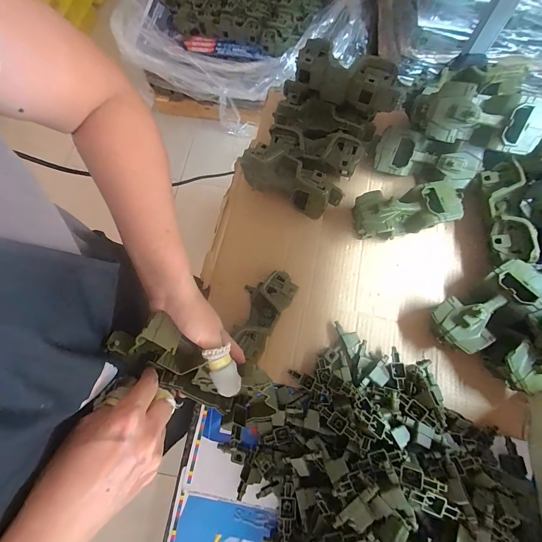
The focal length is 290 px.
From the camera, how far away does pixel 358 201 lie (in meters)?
0.503

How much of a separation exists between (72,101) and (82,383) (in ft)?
0.714

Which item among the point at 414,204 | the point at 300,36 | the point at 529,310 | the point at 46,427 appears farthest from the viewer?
the point at 300,36

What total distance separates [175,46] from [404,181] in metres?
1.185

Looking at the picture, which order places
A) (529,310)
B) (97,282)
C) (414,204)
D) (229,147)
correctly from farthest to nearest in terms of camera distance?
(229,147) > (414,204) > (529,310) > (97,282)

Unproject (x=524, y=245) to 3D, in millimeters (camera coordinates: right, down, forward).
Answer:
(389, -39, 450)

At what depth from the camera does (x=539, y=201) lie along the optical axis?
0.462 meters

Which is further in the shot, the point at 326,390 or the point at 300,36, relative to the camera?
the point at 300,36

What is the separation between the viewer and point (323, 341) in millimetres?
473

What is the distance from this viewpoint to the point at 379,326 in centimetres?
48.3

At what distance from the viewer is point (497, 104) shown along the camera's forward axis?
44.9 centimetres

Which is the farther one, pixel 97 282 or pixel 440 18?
pixel 440 18

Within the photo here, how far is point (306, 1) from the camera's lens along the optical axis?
1.216 meters

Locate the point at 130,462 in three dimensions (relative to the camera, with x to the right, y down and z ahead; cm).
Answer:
(-9.7, 13.2, 20.3)

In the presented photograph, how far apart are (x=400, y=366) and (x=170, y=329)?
0.341 meters

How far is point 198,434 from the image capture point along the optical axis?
432 mm

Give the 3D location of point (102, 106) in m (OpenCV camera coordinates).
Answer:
(-0.150, -0.146, 0.261)

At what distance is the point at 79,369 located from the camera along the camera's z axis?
0.197m

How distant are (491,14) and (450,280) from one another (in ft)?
1.357

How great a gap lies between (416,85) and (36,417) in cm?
69.4

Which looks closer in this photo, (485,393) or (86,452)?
(86,452)

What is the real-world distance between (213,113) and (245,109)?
187 mm

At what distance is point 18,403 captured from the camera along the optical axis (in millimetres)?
160
